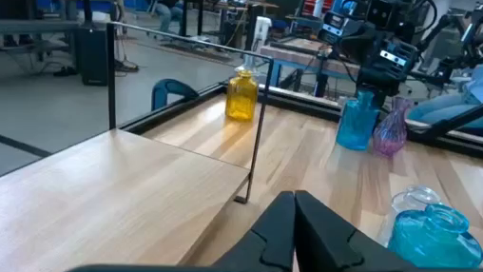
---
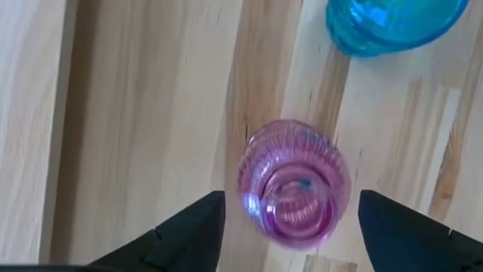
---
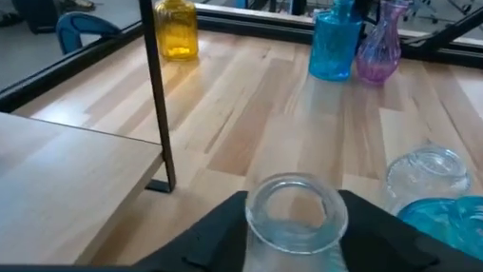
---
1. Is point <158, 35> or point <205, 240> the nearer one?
Point <205, 240>.
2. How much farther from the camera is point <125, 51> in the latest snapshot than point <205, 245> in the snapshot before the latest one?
44.3 cm.
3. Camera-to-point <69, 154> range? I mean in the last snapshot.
23.6 cm.
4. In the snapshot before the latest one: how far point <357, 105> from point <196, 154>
13.2 cm.
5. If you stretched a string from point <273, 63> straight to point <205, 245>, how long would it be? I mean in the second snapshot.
18.2 cm.
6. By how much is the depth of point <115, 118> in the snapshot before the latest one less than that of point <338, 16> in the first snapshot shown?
31.0 cm.
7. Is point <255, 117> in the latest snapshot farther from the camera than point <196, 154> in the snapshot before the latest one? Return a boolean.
True
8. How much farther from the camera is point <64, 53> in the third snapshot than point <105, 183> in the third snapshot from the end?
21.6 cm.
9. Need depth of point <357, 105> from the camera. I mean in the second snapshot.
23.3 cm.
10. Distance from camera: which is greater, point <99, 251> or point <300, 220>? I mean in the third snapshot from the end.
Point <99, 251>.
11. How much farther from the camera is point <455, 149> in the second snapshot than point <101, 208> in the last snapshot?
3.2 cm.
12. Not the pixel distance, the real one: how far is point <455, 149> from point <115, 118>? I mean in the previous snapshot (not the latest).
26.9 cm.
